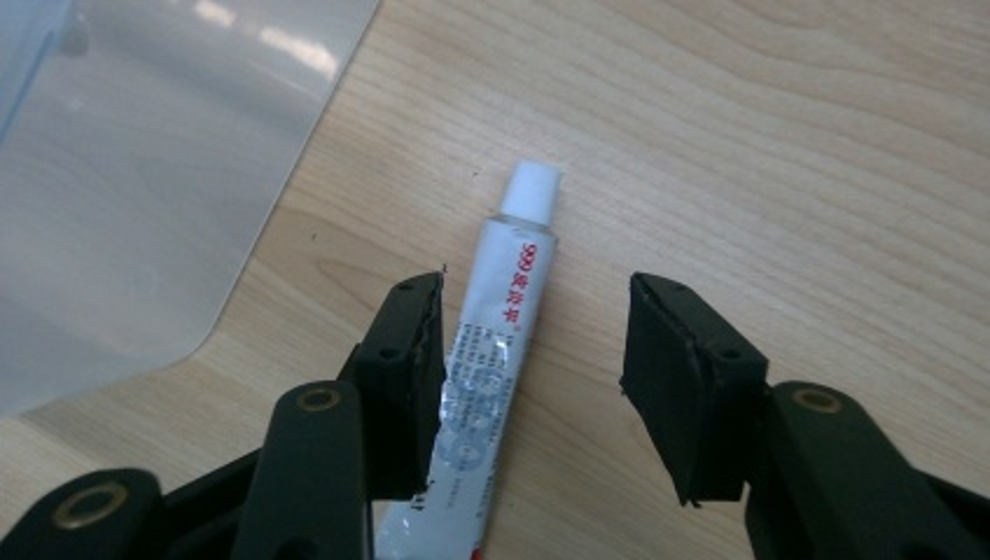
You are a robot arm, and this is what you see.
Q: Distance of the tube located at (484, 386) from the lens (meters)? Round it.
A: About 0.14 meters
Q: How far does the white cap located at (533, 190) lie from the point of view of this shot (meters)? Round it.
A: About 0.14 meters
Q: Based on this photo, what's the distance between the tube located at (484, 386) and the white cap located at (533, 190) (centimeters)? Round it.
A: About 6 centimeters
